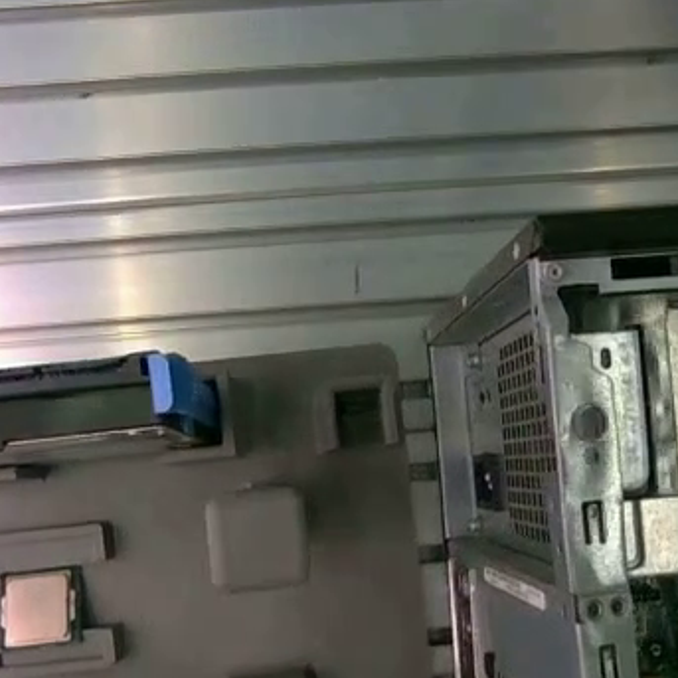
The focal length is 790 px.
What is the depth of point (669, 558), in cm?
22.0
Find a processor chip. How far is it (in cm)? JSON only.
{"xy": [38, 601], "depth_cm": 35.5}
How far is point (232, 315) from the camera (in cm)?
38.1
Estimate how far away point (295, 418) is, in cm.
37.0
